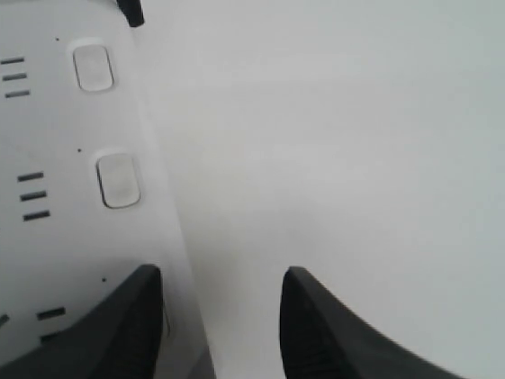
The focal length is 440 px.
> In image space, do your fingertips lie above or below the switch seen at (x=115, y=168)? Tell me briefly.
The fingertips appear below the switch seen at (x=115, y=168) in the image.
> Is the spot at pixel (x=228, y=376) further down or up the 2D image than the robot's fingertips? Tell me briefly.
The spot at pixel (x=228, y=376) is further down in the 2D image.
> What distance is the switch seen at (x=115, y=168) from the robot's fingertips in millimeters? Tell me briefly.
From the fingertips, the distance to the switch seen at (x=115, y=168) comes to 60 millimetres.
